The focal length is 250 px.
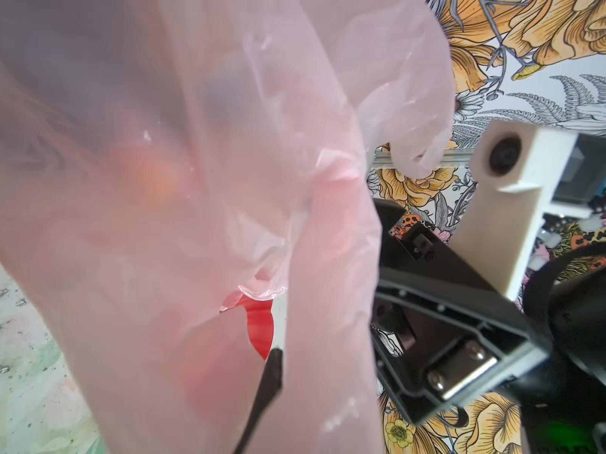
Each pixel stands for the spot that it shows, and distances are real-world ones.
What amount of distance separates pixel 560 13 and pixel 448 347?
0.582 meters

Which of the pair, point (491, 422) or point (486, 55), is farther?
point (491, 422)

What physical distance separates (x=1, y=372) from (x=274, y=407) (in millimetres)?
255

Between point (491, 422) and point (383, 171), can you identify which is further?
point (383, 171)

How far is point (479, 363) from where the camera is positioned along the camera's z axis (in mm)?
111

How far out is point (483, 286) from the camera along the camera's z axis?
0.128m

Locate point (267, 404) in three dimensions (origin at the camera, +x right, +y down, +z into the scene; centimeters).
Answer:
(-1.0, 4.4, 6.9)

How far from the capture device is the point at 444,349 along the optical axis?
11.8 cm

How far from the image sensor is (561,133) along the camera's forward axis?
0.385 ft

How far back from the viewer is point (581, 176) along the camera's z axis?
4.75 inches

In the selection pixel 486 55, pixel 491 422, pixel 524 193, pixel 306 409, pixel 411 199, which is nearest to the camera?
pixel 306 409

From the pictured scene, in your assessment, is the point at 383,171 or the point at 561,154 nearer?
the point at 561,154

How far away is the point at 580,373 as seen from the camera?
0.561 feet

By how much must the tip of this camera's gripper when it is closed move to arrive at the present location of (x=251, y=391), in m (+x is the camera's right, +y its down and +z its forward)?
(-0.013, 0.015, 0.009)

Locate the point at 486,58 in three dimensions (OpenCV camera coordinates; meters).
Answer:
(0.349, -0.304, 0.507)

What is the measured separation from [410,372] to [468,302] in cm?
4.2

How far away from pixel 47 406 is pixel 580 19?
2.710ft

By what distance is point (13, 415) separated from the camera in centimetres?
18.9

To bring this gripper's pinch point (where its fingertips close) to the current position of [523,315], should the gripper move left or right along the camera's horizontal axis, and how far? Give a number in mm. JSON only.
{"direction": "right", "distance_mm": 95}

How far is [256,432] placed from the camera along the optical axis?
6.1 centimetres

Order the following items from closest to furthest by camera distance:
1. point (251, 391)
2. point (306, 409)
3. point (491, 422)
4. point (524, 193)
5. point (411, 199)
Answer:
point (306, 409) → point (251, 391) → point (524, 193) → point (491, 422) → point (411, 199)

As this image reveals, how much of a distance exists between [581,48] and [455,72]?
18.2 cm

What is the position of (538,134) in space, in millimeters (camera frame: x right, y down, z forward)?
(104, -39, 120)

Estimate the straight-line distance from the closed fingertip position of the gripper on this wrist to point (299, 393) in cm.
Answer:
2.3

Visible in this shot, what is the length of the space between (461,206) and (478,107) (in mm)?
271

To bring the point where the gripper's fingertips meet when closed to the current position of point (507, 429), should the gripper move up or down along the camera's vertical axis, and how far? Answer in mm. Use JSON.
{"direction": "down", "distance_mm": 394}

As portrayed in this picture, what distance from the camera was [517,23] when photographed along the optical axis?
441mm
